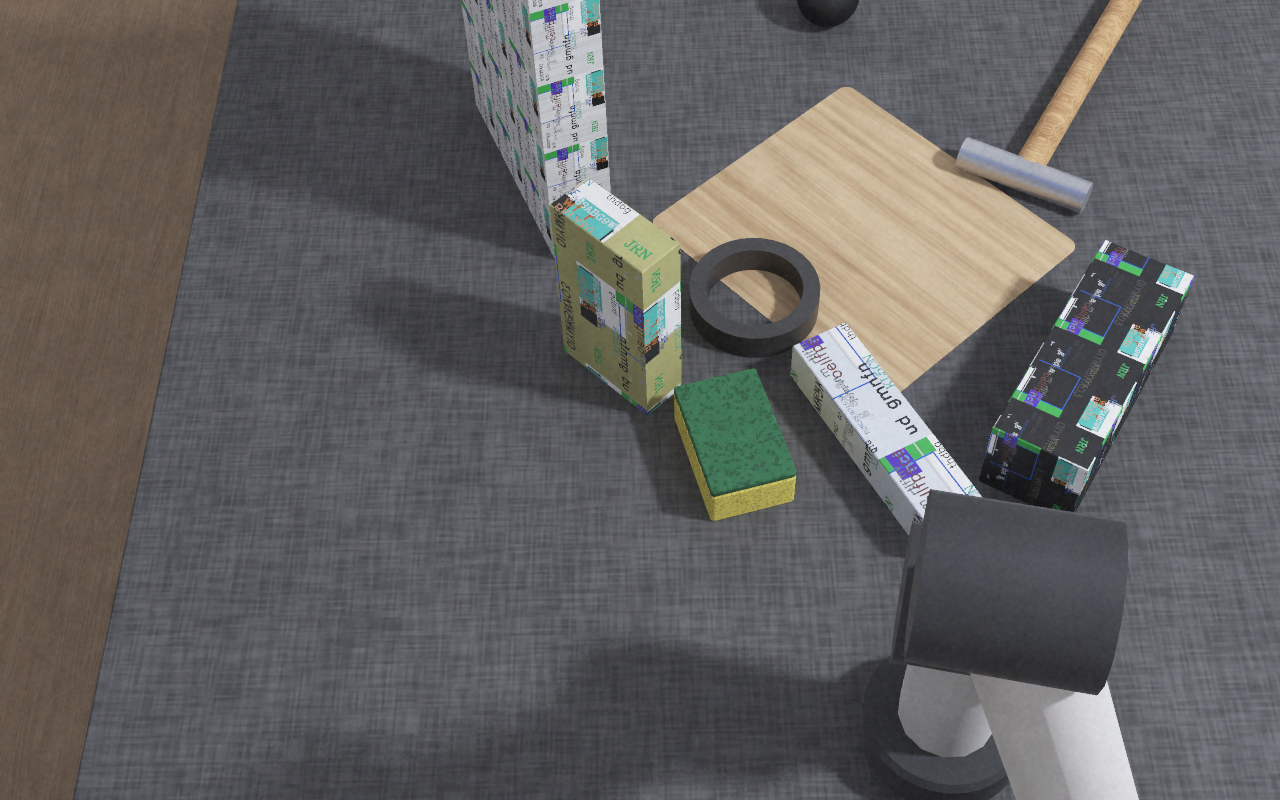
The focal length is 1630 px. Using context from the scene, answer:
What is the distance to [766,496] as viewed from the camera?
1.168 metres

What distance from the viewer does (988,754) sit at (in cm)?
103.1

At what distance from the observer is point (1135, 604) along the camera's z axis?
1.130m

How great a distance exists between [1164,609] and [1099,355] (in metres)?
0.185

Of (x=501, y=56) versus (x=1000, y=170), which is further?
(x=1000, y=170)

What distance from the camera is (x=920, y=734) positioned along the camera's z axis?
1.022 m

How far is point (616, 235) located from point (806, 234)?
0.877 ft

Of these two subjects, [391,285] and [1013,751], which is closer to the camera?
[1013,751]

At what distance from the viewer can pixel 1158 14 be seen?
148.1 cm

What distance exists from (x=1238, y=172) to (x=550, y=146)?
1.924 feet

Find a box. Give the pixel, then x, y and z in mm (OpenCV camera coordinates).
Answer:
(1085, 379), at (317, -15, 1157)

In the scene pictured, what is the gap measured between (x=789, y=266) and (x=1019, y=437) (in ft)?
0.833

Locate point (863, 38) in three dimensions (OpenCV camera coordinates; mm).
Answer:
(202, -327, 1472)

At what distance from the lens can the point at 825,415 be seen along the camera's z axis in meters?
1.218

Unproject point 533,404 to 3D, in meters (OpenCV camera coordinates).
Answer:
(-0.081, 0.003, 1.243)

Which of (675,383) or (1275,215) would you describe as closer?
(675,383)

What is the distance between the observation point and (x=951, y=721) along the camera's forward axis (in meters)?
0.988

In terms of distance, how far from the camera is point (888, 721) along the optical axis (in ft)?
3.431
